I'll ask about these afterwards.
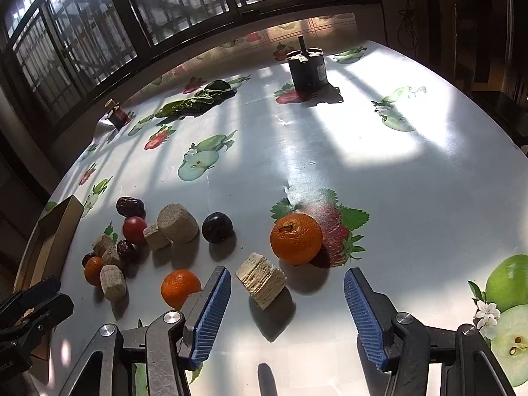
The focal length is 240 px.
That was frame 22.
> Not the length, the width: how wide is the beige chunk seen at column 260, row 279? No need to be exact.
30 millimetres
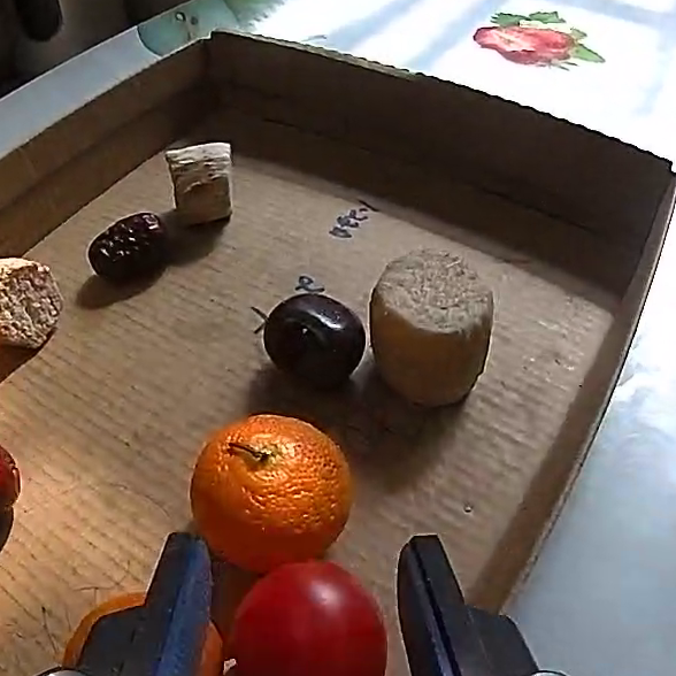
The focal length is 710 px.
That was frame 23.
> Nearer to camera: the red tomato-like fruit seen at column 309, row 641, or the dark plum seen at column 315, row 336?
the red tomato-like fruit
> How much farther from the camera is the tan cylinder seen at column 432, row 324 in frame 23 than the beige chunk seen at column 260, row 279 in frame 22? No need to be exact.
31 millimetres
